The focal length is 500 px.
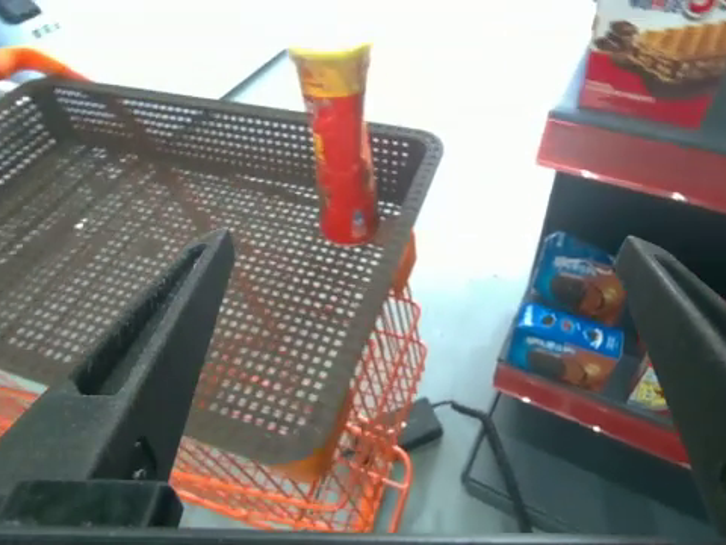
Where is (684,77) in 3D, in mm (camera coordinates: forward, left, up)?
(359, -238, 144)

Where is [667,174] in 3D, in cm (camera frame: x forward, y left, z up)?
(38.2, -24.0, 7.7)

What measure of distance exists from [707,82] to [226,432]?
16.61 inches

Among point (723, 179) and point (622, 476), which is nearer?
point (723, 179)

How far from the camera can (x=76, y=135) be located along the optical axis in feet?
2.137

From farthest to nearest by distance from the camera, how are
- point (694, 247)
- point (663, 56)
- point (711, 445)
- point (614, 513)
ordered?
point (614, 513) > point (694, 247) > point (663, 56) > point (711, 445)

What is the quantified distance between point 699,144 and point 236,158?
457 millimetres

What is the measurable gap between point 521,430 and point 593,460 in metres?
0.143

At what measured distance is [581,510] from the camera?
0.885m

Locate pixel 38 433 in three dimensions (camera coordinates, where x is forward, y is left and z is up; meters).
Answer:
(0.076, 0.048, -0.024)

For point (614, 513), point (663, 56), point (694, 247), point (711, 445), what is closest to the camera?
point (711, 445)

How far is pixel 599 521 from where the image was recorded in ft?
2.855

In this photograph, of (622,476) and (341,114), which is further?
(622,476)

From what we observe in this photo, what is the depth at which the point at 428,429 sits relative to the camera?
40.76 inches

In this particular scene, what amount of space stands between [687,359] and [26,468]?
0.378ft

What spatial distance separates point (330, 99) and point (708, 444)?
36.3 centimetres

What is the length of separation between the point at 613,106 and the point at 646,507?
807 millimetres

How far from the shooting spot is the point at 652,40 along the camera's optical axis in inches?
14.03

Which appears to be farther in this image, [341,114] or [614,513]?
[614,513]

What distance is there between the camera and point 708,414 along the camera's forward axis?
0.090 m

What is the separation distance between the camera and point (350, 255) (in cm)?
49.1

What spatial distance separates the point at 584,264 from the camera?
657 mm

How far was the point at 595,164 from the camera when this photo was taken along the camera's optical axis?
1.314ft
